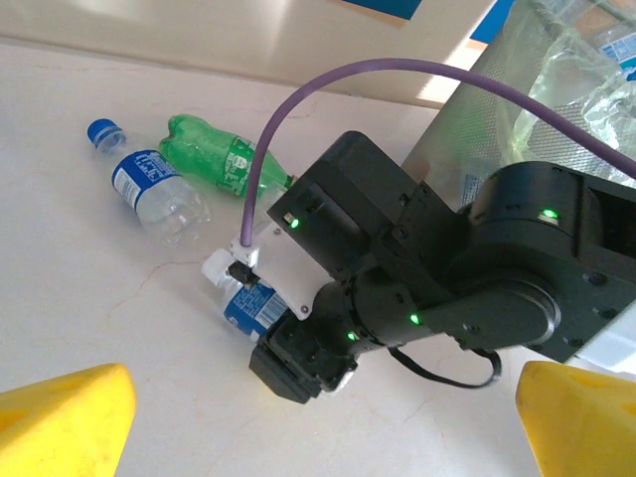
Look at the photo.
Q: Swiping the white-capped bottle at pixel (x=247, y=303) toward the gripper: left or right, from the camera's view?
A: Right
Q: If this image were rotated 180 degrees, which side of the white-capped bottle at pixel (x=247, y=303) would the gripper be on, right or left?
A: Left
